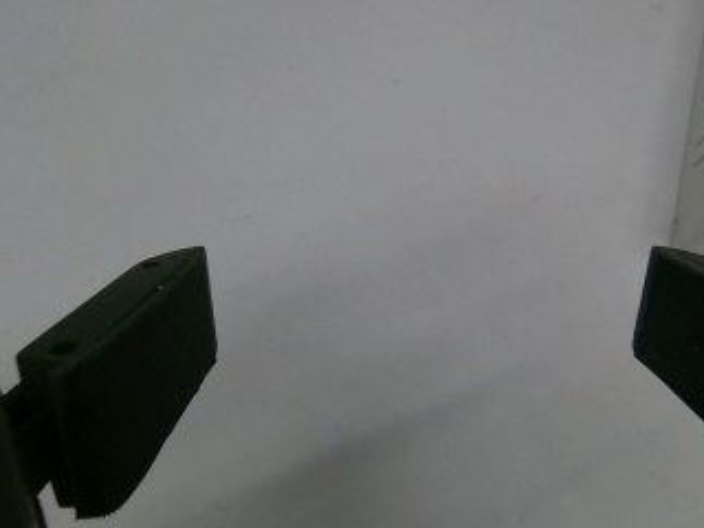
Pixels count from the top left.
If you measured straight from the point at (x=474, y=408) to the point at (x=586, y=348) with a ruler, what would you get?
Estimated: 43 mm.

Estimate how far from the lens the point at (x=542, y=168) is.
About 186 mm.

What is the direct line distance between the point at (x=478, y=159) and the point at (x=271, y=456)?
approx 131 mm

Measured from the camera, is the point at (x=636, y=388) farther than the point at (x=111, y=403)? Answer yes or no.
Yes

